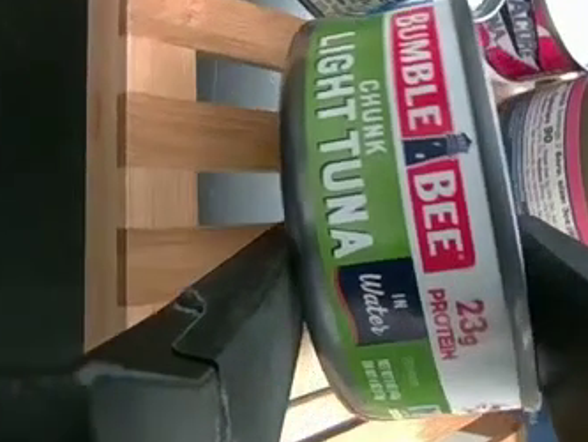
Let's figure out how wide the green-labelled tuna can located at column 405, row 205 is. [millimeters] 33
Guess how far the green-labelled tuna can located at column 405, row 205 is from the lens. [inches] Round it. 3
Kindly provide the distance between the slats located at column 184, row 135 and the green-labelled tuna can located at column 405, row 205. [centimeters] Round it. 6
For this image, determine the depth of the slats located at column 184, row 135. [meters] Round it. 0.12
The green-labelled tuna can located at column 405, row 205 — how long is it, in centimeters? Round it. 7
